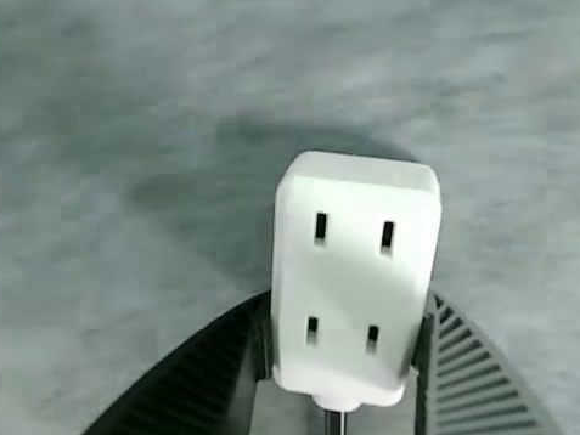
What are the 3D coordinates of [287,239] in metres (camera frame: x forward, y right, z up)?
(0.112, 0.000, -0.005)

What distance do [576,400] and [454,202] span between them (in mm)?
63

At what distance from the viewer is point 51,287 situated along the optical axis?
0.164 metres

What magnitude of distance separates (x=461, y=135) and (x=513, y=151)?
1.3 centimetres

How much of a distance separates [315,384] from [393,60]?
0.080 meters

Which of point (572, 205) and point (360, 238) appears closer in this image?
point (360, 238)

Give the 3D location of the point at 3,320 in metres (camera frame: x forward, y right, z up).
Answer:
(0.169, -0.086, -0.031)

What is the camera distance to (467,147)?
136 mm

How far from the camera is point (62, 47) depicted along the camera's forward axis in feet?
0.477

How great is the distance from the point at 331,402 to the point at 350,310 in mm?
26

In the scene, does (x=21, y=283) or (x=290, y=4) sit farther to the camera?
(x=21, y=283)

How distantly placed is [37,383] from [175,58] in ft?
0.362

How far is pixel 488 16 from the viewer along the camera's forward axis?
12.8 centimetres

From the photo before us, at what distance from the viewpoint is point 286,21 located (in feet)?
0.444

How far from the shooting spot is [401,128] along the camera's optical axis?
138mm

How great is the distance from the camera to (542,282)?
142 millimetres

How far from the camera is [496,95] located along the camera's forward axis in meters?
0.132

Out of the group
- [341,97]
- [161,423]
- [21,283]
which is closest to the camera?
[161,423]

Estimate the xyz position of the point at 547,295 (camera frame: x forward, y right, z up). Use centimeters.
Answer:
(14.2, 6.8, -2.1)

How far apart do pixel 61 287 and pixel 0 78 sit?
60 millimetres

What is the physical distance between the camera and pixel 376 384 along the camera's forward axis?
0.401 feet

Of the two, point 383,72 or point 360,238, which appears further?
point 383,72

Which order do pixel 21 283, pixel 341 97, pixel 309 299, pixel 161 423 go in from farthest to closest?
pixel 21 283 > pixel 341 97 > pixel 309 299 > pixel 161 423
